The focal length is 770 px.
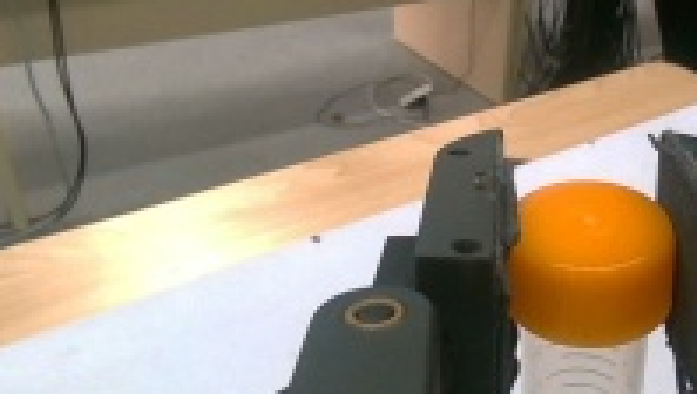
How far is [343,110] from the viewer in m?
2.070

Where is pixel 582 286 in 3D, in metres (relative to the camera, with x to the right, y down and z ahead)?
(0.026, 0.010, 0.083)

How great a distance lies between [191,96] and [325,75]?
1.223 feet

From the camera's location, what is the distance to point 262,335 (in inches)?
13.75

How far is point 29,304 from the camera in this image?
404 millimetres

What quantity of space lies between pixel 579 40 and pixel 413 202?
3.993 feet

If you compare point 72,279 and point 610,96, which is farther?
point 610,96

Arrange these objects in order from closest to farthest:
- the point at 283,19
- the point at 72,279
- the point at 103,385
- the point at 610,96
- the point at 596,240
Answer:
1. the point at 596,240
2. the point at 103,385
3. the point at 72,279
4. the point at 610,96
5. the point at 283,19

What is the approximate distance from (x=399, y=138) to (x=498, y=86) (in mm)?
1501

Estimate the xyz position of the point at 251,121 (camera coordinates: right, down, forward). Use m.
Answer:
(-0.234, -0.193, 2.026)

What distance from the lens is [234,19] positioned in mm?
1595

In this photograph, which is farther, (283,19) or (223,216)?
(283,19)

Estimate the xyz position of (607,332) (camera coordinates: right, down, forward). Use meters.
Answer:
(0.029, 0.016, 0.084)

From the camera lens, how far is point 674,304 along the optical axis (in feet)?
0.290

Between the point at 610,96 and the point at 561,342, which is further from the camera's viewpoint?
the point at 610,96

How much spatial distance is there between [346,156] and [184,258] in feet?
0.440

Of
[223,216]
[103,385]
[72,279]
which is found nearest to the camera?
[103,385]

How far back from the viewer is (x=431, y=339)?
0.067m

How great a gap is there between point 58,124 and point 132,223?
4.685ft

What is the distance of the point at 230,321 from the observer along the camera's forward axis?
358 millimetres

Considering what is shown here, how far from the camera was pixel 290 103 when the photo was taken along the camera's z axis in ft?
6.895

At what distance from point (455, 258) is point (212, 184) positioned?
67.34 inches

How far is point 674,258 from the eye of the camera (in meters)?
0.085
